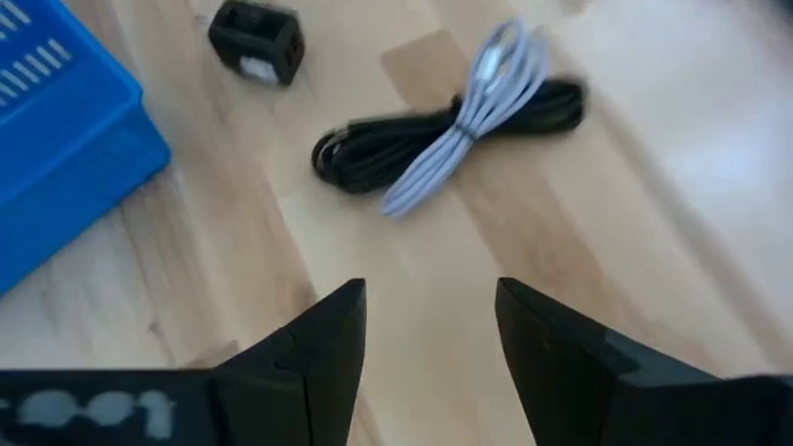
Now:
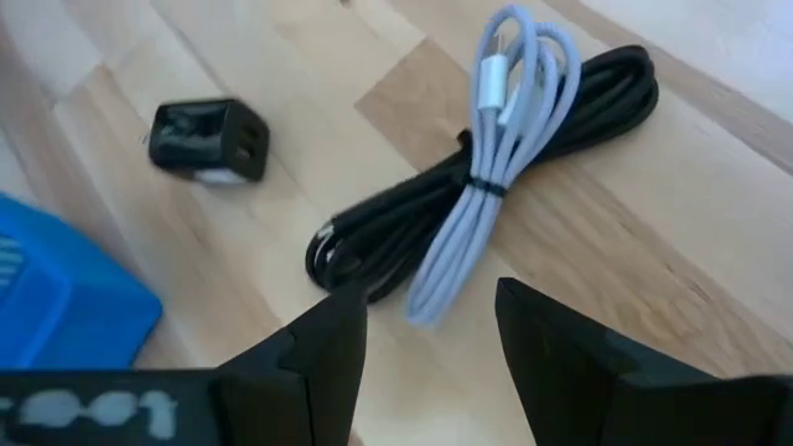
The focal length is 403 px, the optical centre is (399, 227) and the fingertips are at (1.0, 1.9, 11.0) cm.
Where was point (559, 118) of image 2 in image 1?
[521, 103]
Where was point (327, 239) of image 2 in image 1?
[338, 136]
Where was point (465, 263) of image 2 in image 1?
[433, 179]
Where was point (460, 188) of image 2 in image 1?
[446, 128]
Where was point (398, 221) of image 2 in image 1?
[398, 138]
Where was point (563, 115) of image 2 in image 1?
[523, 102]
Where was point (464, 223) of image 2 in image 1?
[441, 151]
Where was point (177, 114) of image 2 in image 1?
[247, 7]
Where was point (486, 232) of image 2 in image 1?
[455, 163]
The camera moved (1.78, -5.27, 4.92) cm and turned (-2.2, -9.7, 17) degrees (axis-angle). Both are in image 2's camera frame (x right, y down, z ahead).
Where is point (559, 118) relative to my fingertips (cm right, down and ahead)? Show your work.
In image 1: (521, 103)
Lens distortion: small
With the camera's turn undone = (521, 103) rotated by (2.2, 9.7, -17) degrees = (553, 35)
Shift in y = 35 - 118 = -83 px
Pixels from centre = 35 - 227 = -192 px
Depth = (focal length × move down - pixels from centre × move ahead) / shift = (403 × (-5.27) - (-192) × 4.92) / (-83) = (-2123.81 - (-944.64)) / (-83) = -1179.17 / (-83) = 14.2 cm
Right of the camera = (x - centre x) × depth / focal length = (559 - 399) × 14.2 / 403 = 5.6 cm
Down from the camera = (y - centre y) × depth / focal length = (118 - 227) × 14.2 / 403 = -3.8 cm
From the fingertips = (right, down, depth) - fingertips = (5.6, -3.8, 14.2) - (1.0, 1.9, 11.0) = (4.6, -5.7, 3.2) cm
Between the fingers? no
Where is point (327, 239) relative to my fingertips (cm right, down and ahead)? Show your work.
In image 1: (338, 136)
Lens distortion: small
With the camera's turn undone = (338, 136) rotated by (2.2, 9.7, -17) degrees = (380, 133)
Shift in y = 133 - 239 = -106 px
Pixels from centre = 133 - 227 = -94 px
Depth = (focal length × move down - pixels from centre × move ahead) / shift = (403 × (-5.27) - (-94) × 4.92) / (-106) = (-2123.81 - (-462.48)) / (-106) = -1661.33 / (-106) = 15.7 cm
Right of the camera = (x - centre x) × depth / focal length = (327 - 399) × 15.7 / 403 = -2.8 cm
Down from the camera = (y - centre y) × depth / focal length = (239 - 227) × 15.7 / 403 = 0.5 cm
From the fingertips = (right, down, depth) - fingertips = (-2.8, 0.5, 15.7) - (1.0, 1.9, 11.0) = (-3.8, -1.4, 4.7) cm
Between the fingers? no
